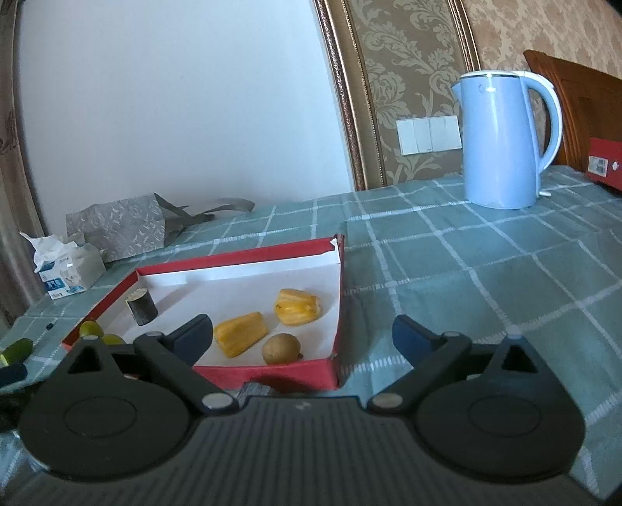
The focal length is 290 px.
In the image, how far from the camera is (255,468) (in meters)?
0.037

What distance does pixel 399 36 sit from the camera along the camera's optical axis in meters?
0.559

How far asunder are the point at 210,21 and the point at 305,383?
91.7cm

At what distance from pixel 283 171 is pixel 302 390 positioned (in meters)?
0.691

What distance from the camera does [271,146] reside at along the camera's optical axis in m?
0.777

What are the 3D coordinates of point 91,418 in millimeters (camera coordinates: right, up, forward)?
(-44, -36, 40)

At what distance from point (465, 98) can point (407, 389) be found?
0.515 m

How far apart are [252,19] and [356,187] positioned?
22.60 inches

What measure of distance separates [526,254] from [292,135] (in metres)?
0.655

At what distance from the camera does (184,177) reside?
0.818 metres

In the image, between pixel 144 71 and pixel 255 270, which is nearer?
pixel 255 270

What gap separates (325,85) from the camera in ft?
2.312

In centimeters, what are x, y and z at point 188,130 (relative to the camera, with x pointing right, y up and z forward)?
(-33.5, 34.4, 76.1)

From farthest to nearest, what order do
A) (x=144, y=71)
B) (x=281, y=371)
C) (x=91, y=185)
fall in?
(x=91, y=185) > (x=144, y=71) > (x=281, y=371)

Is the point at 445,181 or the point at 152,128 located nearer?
the point at 445,181

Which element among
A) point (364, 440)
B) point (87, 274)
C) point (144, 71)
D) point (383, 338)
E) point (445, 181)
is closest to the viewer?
point (364, 440)

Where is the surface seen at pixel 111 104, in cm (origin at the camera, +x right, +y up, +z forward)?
(-63.2, 47.1, 72.2)

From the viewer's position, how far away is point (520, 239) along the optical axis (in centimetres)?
30.5

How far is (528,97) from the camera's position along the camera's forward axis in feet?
1.068

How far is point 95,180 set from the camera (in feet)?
2.703

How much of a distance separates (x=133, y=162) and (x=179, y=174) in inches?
7.10

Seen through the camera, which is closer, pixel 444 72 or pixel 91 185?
pixel 444 72

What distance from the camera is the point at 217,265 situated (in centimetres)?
38.2
